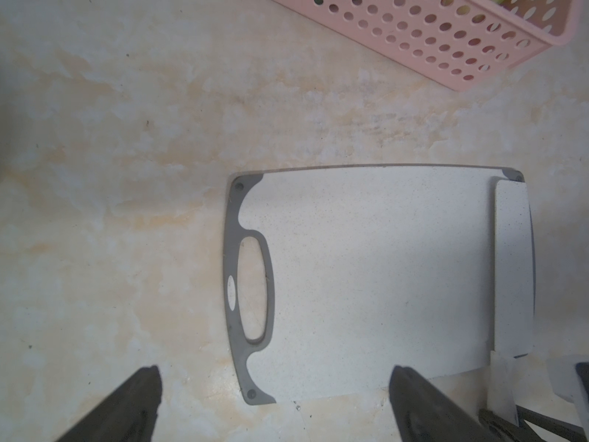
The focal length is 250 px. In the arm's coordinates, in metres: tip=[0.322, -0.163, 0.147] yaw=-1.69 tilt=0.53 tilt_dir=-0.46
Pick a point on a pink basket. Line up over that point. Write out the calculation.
Pink basket: pixel (441, 38)
Going straight down, the gripper lands at: (236, 291)
Offset right in the picture ≈ 0.166 m
Offset up in the picture ≈ 0.201 m
Picture right, in the arm's axes = (cos(yaw), sin(yaw)) = (cos(-1.69), sin(-1.69)) = (-0.119, -0.993)
Picture up, in the arm's axes = (-sin(yaw), cos(yaw)) = (0.993, -0.119)
Move = offset right * picture right + offset up * picture up = 0.166 * (-0.119, -0.993) + 0.201 * (0.993, -0.119) = (0.180, -0.189) m
Target = tip + move = (0.322, -0.163) + (0.180, -0.189) = (0.502, -0.352) m
Length of the move = sqrt(0.180^2 + (-0.189)^2) = 0.261 m
Lined up before moving (within 0.02 m)? 0.261 >= 0.02, so no
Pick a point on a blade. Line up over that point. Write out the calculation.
Blade: pixel (513, 268)
Going straight down, the gripper lands at: (236, 291)
Offset right in the picture ≈ 0.309 m
Offset up in the picture ≈ 0.012 m
Picture right, in the arm's axes = (cos(yaw), sin(yaw)) = (cos(-1.69), sin(-1.69)) = (-0.119, -0.993)
Picture up, in the arm's axes = (-sin(yaw), cos(yaw)) = (0.993, -0.119)
Move = offset right * picture right + offset up * picture up = 0.309 * (-0.119, -0.993) + 0.012 * (0.993, -0.119) = (-0.025, -0.308) m
Target = tip + move = (0.322, -0.163) + (-0.025, -0.308) = (0.297, -0.471) m
Length of the move = sqrt((-0.025)^2 + (-0.308)^2) = 0.309 m
Lined up before moving (within 0.02 m)? 0.309 >= 0.02, so no
